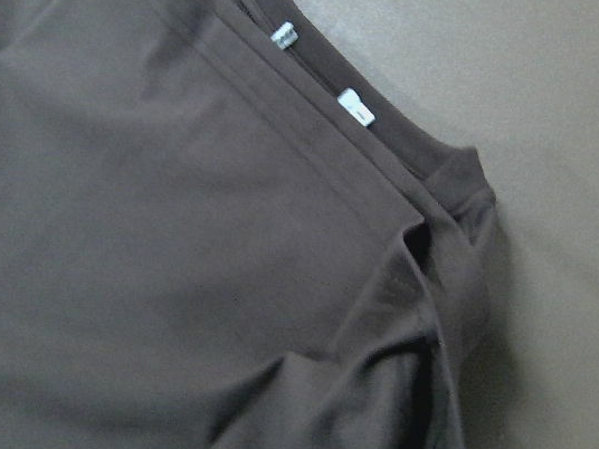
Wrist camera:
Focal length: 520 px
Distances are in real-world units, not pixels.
Distance from point (401, 199) to point (245, 154)? Tell me briefly. -> Between point (245, 154) and point (401, 199), the distance is 7.6cm.
quick q: point (596, 123) under 40cm from the cam? -> yes
Is point (439, 404) less than 40cm away from where the picture was taken? -> yes
Find the distance between point (146, 447) and the camera. Tell me briefly. -> Point (146, 447) is at a depth of 22.8cm.
Measure how much further back point (193, 97) is relative to point (401, 199). Use a full sentence. -> The distance from the camera to point (193, 97) exceeds that to point (401, 199) by 4.3cm.
What's the distance from my viewpoint to point (422, 112)? Tell me briefly. -> Judging by eye, point (422, 112) is 22.1cm from the camera.
